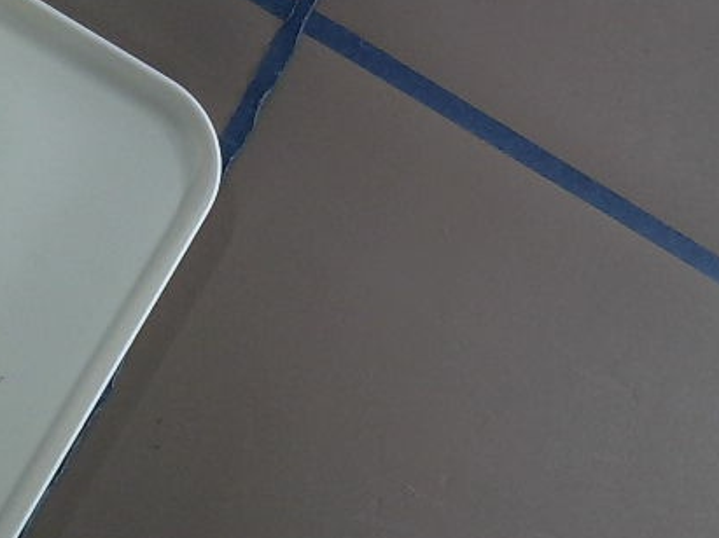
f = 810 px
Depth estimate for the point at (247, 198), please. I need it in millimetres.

318 mm

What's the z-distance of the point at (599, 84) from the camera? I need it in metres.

0.347 m

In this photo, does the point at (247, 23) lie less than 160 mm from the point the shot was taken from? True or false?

False

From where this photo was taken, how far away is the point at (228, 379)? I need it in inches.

12.4 in

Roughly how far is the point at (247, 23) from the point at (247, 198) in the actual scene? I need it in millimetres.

67 mm

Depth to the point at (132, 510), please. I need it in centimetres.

30.9 cm

